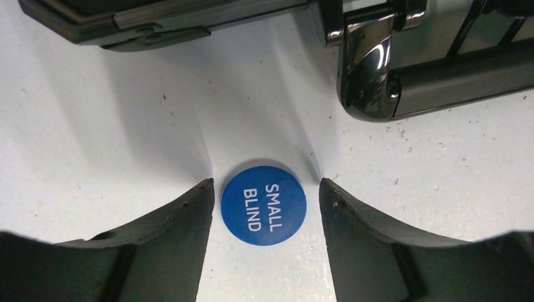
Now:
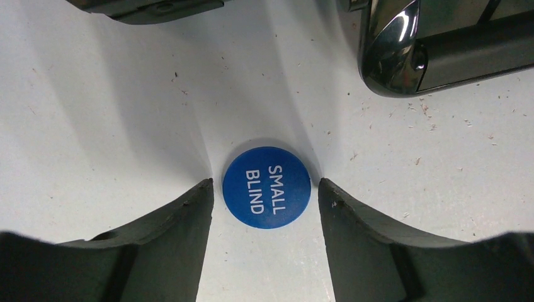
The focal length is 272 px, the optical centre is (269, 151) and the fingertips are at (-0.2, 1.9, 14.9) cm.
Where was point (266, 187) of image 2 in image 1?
[263, 205]
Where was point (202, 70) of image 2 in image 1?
[189, 93]
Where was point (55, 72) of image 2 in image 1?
[45, 94]
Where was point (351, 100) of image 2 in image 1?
[333, 123]
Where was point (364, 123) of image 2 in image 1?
[345, 145]
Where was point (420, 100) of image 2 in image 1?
[398, 124]
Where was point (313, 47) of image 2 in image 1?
[296, 73]
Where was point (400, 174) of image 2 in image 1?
[380, 193]
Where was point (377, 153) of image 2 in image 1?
[358, 173]
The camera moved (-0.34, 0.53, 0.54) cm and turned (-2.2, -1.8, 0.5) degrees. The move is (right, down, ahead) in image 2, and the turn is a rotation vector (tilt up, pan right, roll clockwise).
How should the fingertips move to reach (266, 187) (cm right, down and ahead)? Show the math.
In image 1: (263, 205)
Lens distortion: small
With the camera's turn undone = (263, 205) rotated by (2.2, 1.8, -0.5) degrees = (272, 194)
Parallax in y = 194 - 187 = 7 px, too small to triangulate
Estimated depth ≈ 14.8 cm
Right of the camera = (x - centre x) × depth / focal length = (266 - 269) × 14.8 / 272 = -0.2 cm
Down from the camera = (y - centre y) × depth / focal length = (187 - 151) × 14.8 / 272 = 2.0 cm
From the fingertips = (right, down, depth) - fingertips = (-0.2, 2.0, 14.8) - (-0.2, 1.9, 14.9) = (0.0, 0.1, -0.1) cm
Between the fingers? yes
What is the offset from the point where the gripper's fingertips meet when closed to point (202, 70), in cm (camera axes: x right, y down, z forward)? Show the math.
In image 1: (189, 93)
Lens distortion: small
With the camera's turn undone = (189, 93) rotated by (2.2, 1.8, -0.5) degrees = (197, 83)
Parallax in y = 83 - 70 = 13 px
Pixels from centre = 83 - 151 = -68 px
Depth = (focal length × move down - pixels from centre × move ahead) / parallax = (272 × 0.53 - (-68) × 0.54) / 13 = (144.16 - (-36.72)) / 13 = 180.88 / 13 = 13.9 cm
Right of the camera = (x - centre x) × depth / focal length = (202 - 269) × 13.9 / 272 = -3.4 cm
Down from the camera = (y - centre y) × depth / focal length = (70 - 151) × 13.9 / 272 = -4.1 cm
From the fingertips = (right, down, depth) - fingertips = (-3.4, -4.1, 13.9) - (-0.2, 1.9, 14.9) = (-3.2, -6.0, -1.0) cm
Between the fingers? no
